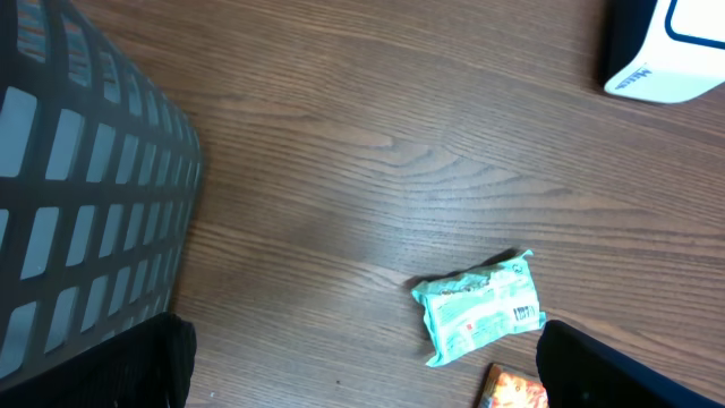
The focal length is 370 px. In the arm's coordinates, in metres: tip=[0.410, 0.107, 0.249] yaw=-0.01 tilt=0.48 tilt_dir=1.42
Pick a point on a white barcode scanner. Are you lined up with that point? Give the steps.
White barcode scanner: at (665, 68)
Where the gripper would land: (342, 246)
Offset right in the image ≈ 0.270 m
Offset up in the image ≈ 0.158 m
Image right, in the arm's axes = (cos(yaw), sin(yaw)) = (cos(-0.01), sin(-0.01)) = (1.000, -0.010)
Image up, in the arm's axes = (-sin(yaw), cos(yaw)) = (0.010, 1.000)
Move = offset right × image right + offset up × image up = 0.270 × (1.000, -0.010) + 0.158 × (0.010, 1.000) = (0.272, 0.155) m
Target = tip + move = (0.410, 0.107) + (0.272, 0.155) = (0.682, 0.262) m
Distance to move = √(0.272² + 0.155²) = 0.313 m
Lined up (within 0.02 m)? 0.313 ≥ 0.02, so no
